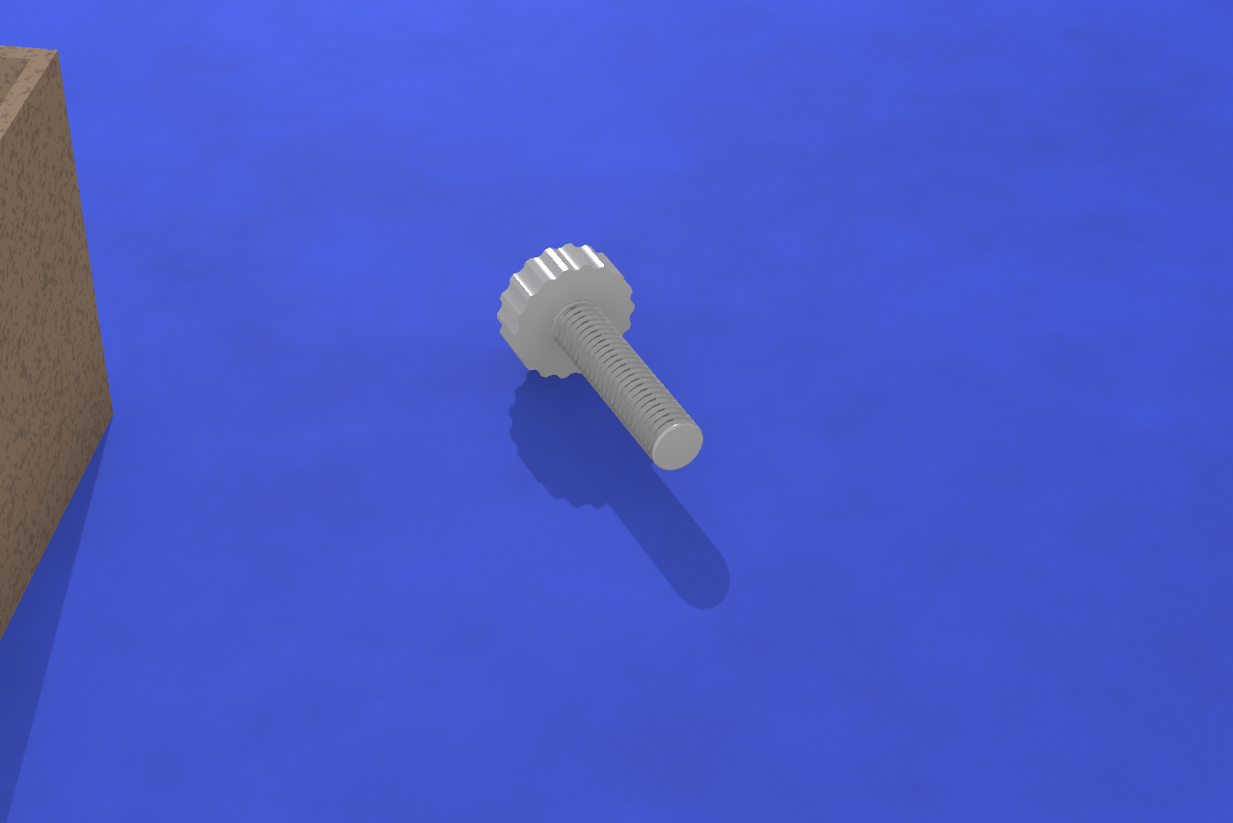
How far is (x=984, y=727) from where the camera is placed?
67.8 cm

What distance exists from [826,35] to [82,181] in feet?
0.860

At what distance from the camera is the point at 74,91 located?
92.3cm

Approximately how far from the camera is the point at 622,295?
0.785m

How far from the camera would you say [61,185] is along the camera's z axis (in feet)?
2.362

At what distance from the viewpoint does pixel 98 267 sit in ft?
2.756

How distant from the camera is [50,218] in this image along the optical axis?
28.11 inches

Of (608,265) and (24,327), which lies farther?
(608,265)

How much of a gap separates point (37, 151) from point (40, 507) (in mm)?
97

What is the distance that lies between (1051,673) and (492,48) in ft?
1.153

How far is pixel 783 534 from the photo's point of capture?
2.418 ft

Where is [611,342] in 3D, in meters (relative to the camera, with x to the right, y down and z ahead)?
(-0.001, -0.019, 0.764)

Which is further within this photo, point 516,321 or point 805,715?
point 516,321

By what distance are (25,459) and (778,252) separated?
0.826ft

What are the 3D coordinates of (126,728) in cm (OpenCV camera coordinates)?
(-12.2, 7.9, 68.0)

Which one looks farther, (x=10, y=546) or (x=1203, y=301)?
(x=1203, y=301)

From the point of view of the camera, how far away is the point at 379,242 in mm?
850
